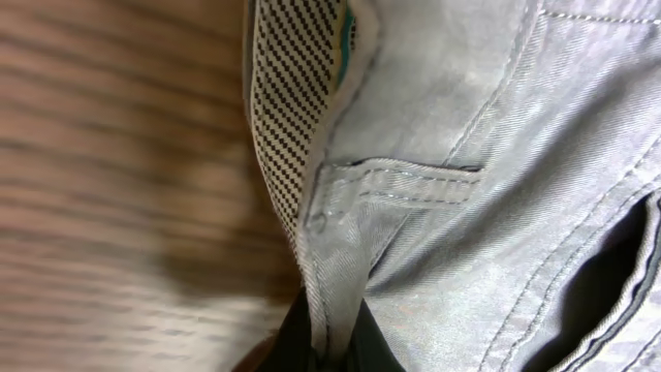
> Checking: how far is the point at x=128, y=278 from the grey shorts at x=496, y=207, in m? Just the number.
0.111
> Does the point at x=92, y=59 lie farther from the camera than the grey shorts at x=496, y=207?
No
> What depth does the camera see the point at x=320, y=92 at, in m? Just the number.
0.088
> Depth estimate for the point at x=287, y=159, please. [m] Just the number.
0.090
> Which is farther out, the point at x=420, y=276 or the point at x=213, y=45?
point at x=420, y=276
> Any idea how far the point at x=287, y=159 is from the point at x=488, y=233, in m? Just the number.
0.069
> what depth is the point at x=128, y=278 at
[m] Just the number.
0.090
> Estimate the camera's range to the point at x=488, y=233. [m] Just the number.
0.108
